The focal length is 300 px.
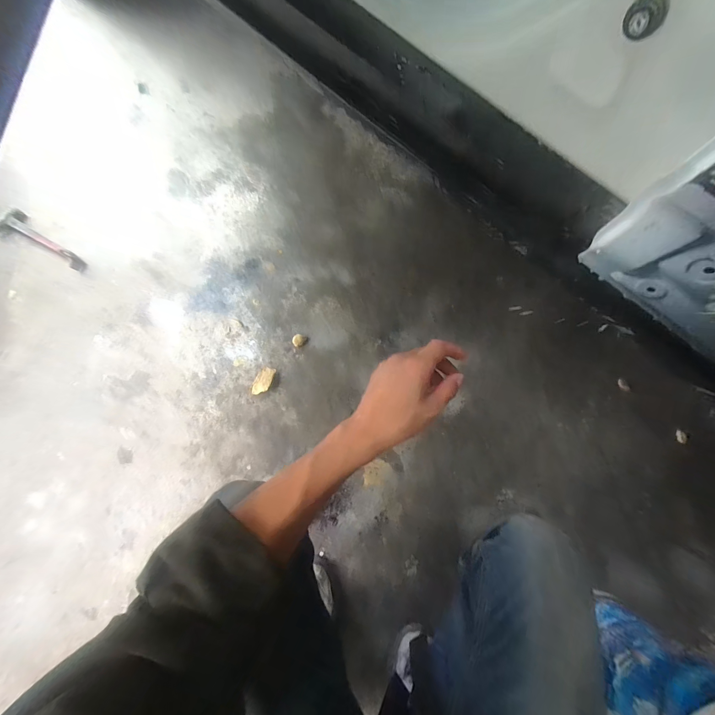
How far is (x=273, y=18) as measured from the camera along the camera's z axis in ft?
1.535

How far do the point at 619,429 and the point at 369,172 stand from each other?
2.787 ft

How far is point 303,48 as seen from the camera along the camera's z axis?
1.519 feet

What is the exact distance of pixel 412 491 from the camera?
647mm

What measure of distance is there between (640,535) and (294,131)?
1.256 metres

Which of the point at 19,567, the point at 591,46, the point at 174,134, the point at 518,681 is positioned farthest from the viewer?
the point at 174,134

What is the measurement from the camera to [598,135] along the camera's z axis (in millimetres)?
308

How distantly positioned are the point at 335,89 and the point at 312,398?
1.831ft

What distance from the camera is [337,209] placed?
767 mm

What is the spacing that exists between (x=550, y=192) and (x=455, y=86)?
0.177 metres

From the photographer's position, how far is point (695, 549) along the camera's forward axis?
633 mm

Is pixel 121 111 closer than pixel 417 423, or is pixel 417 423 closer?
pixel 417 423

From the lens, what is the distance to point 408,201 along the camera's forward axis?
30.36 inches

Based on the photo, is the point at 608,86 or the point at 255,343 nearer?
the point at 608,86

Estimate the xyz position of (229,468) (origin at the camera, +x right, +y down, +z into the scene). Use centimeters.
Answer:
(-27.4, 23.8, 64.5)

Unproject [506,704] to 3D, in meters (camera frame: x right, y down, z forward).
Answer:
(0.158, 0.368, 0.320)

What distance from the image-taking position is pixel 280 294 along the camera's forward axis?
0.722 metres

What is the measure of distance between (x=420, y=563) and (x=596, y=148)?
714 millimetres

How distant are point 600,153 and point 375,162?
23.41 inches

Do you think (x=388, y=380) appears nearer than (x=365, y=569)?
Yes

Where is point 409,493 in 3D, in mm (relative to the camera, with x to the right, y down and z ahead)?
(112, 291, 646)

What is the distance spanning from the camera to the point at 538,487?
2.142 feet

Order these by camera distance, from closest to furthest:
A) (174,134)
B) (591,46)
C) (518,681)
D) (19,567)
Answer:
(591,46) < (518,681) < (19,567) < (174,134)
